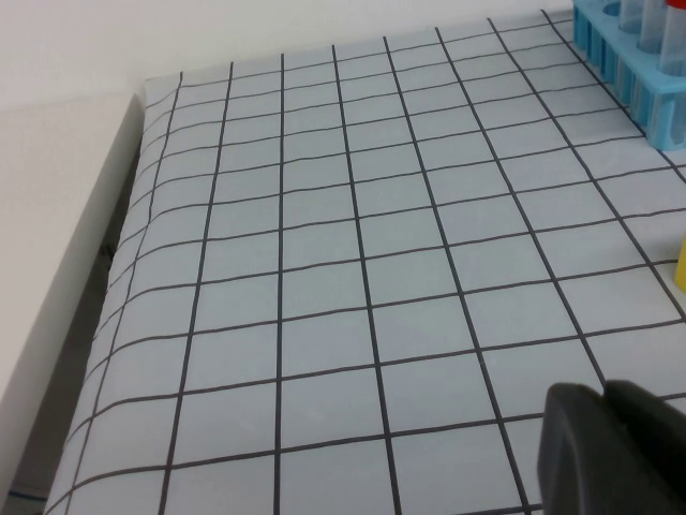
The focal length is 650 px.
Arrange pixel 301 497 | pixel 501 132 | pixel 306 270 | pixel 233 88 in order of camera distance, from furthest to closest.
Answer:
1. pixel 233 88
2. pixel 501 132
3. pixel 306 270
4. pixel 301 497

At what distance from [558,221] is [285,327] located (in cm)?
16.9

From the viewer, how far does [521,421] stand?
0.919 ft

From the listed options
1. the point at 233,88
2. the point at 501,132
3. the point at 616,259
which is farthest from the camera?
the point at 233,88

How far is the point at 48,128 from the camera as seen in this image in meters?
0.619

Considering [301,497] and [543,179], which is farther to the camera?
[543,179]

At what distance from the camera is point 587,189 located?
1.311 ft

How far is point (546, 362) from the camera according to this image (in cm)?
30.2

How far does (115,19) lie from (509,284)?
475 millimetres

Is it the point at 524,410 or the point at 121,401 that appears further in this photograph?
the point at 121,401

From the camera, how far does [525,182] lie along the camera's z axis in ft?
1.359

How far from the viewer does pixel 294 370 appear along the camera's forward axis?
0.319 m

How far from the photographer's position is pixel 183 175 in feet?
1.595

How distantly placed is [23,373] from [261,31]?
39.9 centimetres

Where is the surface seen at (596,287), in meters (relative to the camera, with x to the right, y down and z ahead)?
(0.127, 0.011, 0.333)

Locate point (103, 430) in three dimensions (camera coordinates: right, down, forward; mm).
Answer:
(-115, 79, 311)

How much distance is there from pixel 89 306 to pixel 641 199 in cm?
37.8

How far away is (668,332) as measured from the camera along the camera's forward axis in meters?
0.305

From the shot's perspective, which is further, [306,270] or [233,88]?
[233,88]

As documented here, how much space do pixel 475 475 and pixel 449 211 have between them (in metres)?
0.182

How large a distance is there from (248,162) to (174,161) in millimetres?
63

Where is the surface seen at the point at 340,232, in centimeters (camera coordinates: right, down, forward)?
(-0.3, -2.0, 40.2)

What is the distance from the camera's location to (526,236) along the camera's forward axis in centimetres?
37.2
